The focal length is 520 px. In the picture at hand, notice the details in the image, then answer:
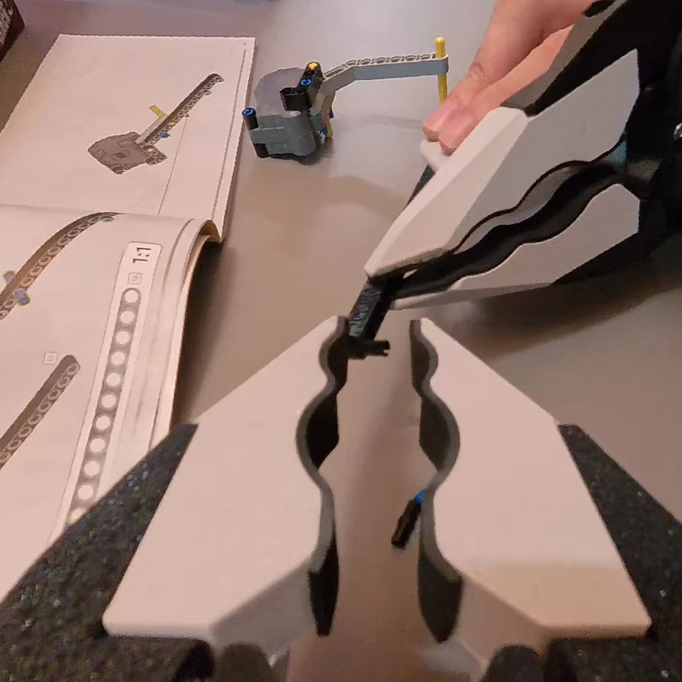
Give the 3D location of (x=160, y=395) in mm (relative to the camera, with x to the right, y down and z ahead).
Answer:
(-65, 22, 194)

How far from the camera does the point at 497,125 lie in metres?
0.16

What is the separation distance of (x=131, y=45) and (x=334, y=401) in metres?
0.36

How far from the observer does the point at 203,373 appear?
215 mm

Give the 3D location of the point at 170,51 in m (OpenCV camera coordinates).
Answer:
(-0.109, -0.185, 0.368)

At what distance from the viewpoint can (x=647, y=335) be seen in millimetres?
225

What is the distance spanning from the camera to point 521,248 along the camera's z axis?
0.17 m

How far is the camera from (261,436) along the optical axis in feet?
0.31

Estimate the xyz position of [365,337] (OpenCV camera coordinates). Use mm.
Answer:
(8, 0, 156)

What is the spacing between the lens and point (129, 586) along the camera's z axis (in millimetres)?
68

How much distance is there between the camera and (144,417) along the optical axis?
0.626 feet

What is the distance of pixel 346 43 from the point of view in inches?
15.06

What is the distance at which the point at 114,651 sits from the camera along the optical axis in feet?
0.20
